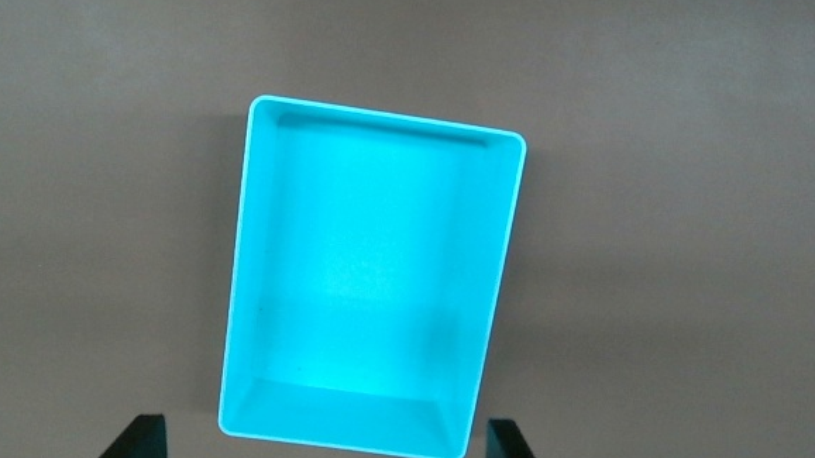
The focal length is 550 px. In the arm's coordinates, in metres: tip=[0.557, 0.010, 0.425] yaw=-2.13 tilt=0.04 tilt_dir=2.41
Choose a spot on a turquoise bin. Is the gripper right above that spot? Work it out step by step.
Turquoise bin: pixel (378, 214)
Going straight down, the gripper lands at: (356, 225)
Gap right in the picture ≈ 0.024 m
Gap up in the picture ≈ 0.011 m
Picture right, in the arm's axes = (cos(yaw), sin(yaw)) = (cos(-2.13), sin(-2.13)) = (-0.531, -0.848)
Picture up, in the arm's axes = (-sin(yaw), cos(yaw)) = (0.848, -0.531)
Move = gap right × picture right + gap up × picture up = 0.024 × (-0.531, -0.848) + 0.011 × (0.848, -0.531) = (-0.003, -0.026) m
Goal = tip + move = (0.557, 0.010) + (-0.003, -0.026) = (0.554, -0.016) m
Distance to move = √((-0.003)² + (-0.026)²) = 0.026 m
Lined up (within 0.02 m)? 0.026 ≥ 0.02, so no
